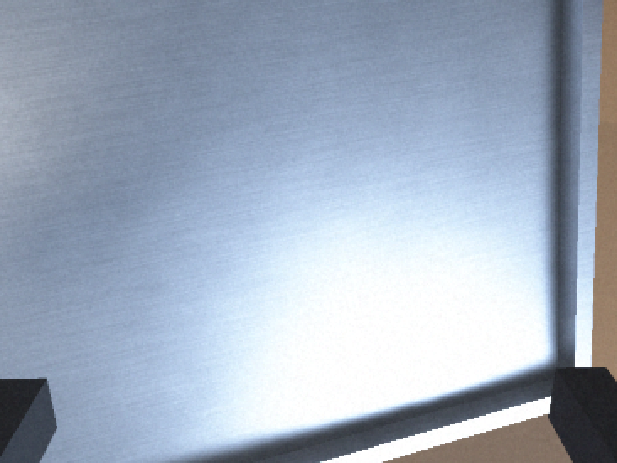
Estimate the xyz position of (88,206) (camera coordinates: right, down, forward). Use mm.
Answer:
(-55, -6, 168)

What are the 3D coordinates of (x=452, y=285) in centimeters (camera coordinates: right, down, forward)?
(4.4, 1.6, 20.4)

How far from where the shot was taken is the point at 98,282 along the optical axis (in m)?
0.174

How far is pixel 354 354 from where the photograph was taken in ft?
0.661

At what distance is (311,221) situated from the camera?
186 millimetres

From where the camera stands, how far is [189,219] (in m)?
0.176

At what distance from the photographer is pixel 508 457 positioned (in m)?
0.234

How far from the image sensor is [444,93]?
0.186 m

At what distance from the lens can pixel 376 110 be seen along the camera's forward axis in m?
0.182

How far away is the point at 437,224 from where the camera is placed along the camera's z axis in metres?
0.197

